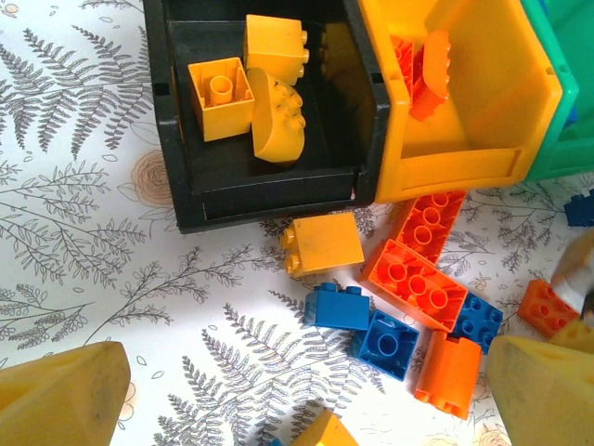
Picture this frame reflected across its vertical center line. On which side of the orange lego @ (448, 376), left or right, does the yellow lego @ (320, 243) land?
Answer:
right
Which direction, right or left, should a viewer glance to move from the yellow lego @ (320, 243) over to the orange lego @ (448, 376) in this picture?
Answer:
right
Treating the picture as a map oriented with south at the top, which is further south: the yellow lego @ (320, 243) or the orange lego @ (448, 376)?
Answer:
the yellow lego
